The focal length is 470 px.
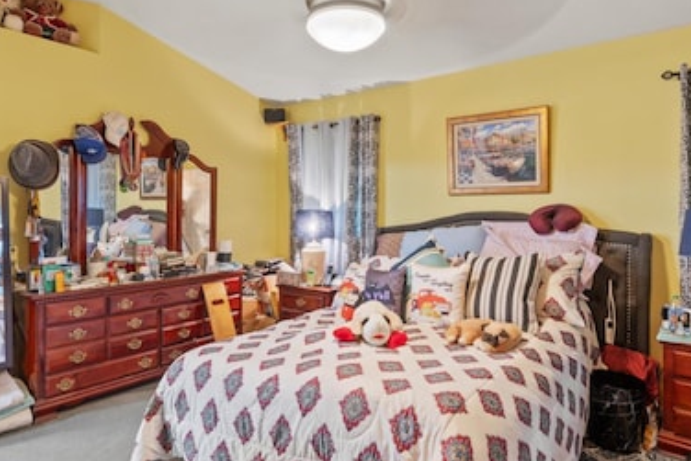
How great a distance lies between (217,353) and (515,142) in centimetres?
250

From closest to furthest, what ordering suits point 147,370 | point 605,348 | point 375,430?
point 375,430
point 605,348
point 147,370

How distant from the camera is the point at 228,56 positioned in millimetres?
3847

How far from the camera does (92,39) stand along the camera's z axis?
342cm

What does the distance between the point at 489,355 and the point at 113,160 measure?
2.98 meters

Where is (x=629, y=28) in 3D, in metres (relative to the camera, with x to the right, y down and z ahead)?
(1.75, -1.26, 2.85)

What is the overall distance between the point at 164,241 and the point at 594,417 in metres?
3.28

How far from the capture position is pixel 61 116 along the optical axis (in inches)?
129

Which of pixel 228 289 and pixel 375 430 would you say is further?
pixel 228 289

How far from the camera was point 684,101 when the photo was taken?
2.73 metres

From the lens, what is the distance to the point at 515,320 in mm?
2576

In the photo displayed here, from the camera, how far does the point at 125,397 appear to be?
3.31 metres

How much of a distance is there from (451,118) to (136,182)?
2537 millimetres

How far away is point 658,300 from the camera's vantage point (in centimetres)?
293

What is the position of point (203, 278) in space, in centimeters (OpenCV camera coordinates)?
(-114, 37, 380)

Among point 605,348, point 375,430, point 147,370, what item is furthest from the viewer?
point 147,370

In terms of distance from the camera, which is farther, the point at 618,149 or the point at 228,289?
the point at 228,289

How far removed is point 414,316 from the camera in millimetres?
2782

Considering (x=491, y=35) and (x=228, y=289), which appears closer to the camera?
(x=491, y=35)

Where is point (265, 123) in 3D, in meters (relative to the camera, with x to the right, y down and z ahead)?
(-0.82, -1.11, 4.83)

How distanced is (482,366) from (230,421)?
1073 mm

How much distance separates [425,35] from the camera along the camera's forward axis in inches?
123

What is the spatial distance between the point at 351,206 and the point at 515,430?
9.06 feet
